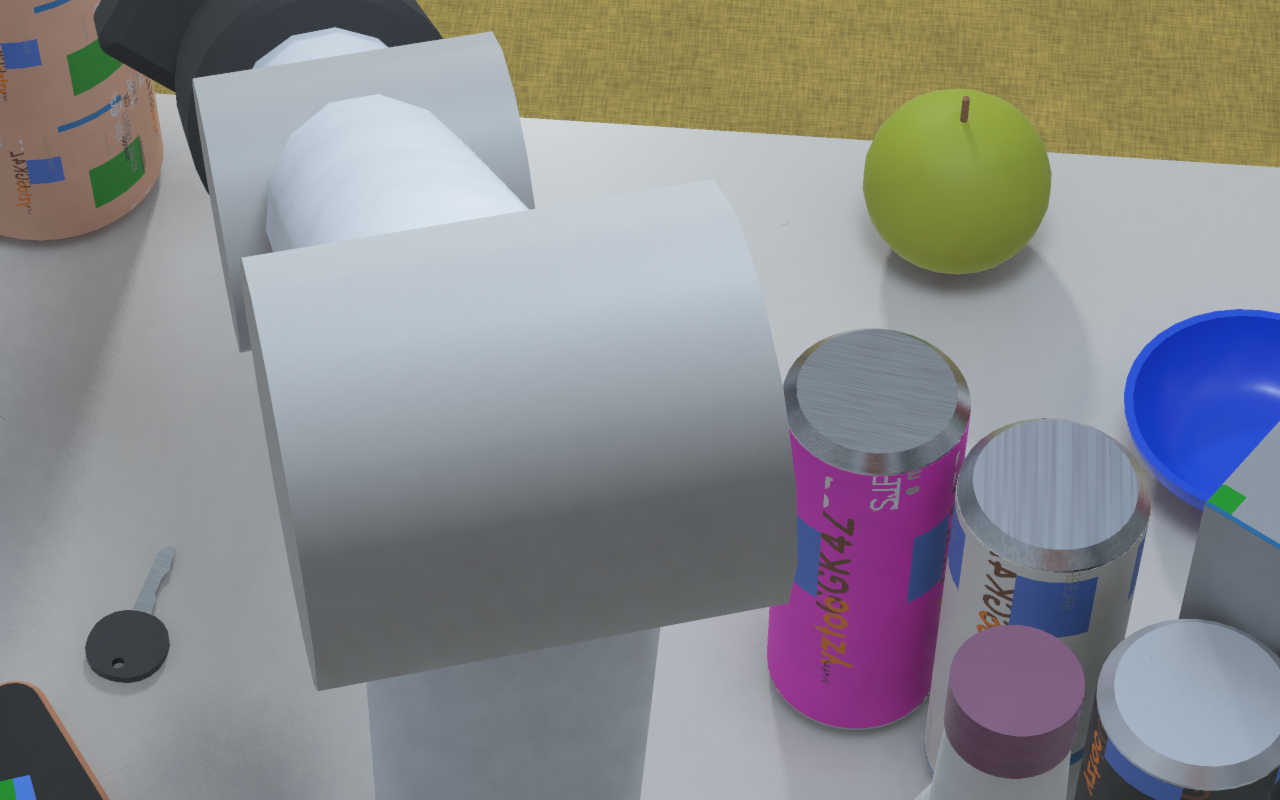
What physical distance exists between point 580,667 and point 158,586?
52.7cm

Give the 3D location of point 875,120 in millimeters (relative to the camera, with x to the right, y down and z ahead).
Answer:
(160, -190, 2134)

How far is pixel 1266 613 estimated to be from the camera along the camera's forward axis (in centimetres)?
81.9

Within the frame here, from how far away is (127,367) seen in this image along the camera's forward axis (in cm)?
105.7

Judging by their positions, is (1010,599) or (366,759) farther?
(366,759)

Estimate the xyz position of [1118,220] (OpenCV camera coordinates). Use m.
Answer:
(0.168, -0.063, 1.101)

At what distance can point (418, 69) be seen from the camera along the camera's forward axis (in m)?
0.721

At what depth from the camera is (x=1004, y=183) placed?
1044 millimetres

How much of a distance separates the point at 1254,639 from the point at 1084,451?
73 mm

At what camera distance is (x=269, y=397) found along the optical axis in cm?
44.0

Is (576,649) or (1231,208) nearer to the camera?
(576,649)

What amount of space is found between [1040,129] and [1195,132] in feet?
0.344

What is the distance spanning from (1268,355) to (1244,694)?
0.255 metres

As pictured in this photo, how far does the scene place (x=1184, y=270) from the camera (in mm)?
1086

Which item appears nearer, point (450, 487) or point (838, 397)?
point (450, 487)

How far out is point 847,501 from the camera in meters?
0.874

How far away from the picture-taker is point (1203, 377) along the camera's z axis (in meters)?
1.044

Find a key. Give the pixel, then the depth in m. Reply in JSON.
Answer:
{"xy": [133, 633], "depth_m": 0.984}
